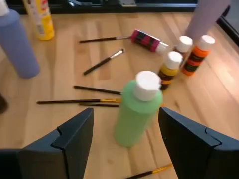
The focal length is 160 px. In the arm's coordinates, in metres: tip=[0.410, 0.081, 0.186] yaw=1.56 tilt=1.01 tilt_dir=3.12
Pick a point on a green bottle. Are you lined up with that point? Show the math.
Green bottle: pixel (137, 110)
Where the gripper would land if lowered vertically: (118, 171)
Error right in the picture ≈ 0.017 m
Error up in the picture ≈ 0.039 m
Picture right, in the arm's axes = (cos(yaw), sin(yaw)) = (cos(1.56), sin(1.56)) = (0.011, 1.000)
Picture up, in the arm's axes = (-sin(yaw), cos(yaw)) = (-1.000, 0.011)
Move = error right × picture right + error up × picture up = 0.017 × (0.011, 1.000) + 0.039 × (-1.000, 0.011) = (-0.039, 0.017) m
Target = tip + move = (0.410, 0.081) + (-0.039, 0.017) = (0.371, 0.098) m
Distance to move = √((-0.039)² + 0.017²) = 0.043 m
Lined up (within 0.02 m)? 0.043 ≥ 0.02, so no
